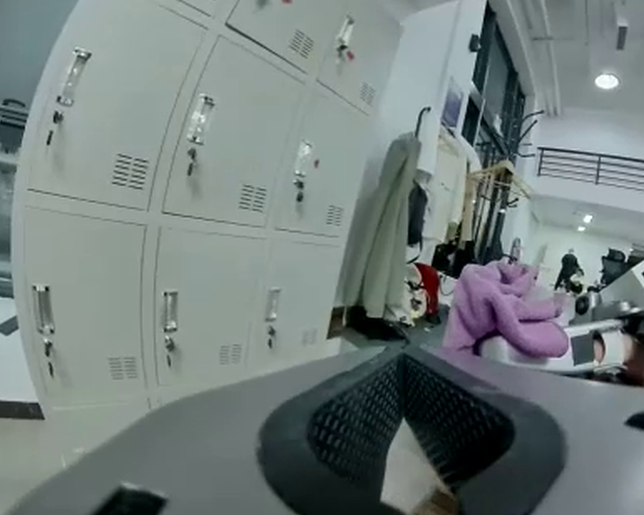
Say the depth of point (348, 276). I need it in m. 1.42
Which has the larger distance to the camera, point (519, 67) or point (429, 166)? point (519, 67)
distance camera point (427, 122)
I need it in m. 1.31
